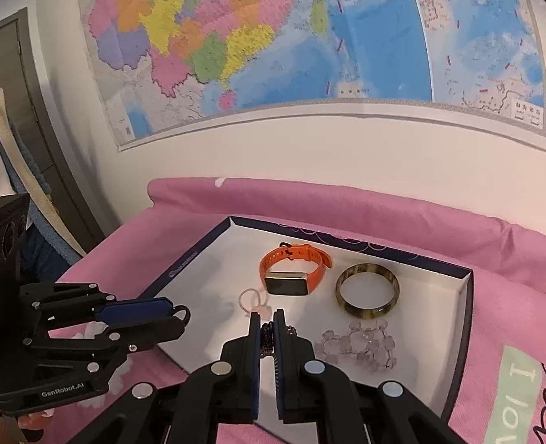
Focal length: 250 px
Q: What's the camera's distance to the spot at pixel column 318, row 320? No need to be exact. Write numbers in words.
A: Twenty-one centimetres.
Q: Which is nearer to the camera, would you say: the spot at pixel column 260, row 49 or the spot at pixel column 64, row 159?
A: The spot at pixel column 260, row 49.
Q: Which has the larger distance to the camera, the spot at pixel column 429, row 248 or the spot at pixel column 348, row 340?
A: The spot at pixel column 429, row 248.
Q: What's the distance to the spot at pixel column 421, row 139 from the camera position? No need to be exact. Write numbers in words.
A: Twenty-three centimetres.
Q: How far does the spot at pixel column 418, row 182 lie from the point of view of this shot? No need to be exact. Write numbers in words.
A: Twenty-five centimetres.
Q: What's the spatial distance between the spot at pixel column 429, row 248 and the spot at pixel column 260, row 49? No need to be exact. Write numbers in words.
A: Thirty-two centimetres.
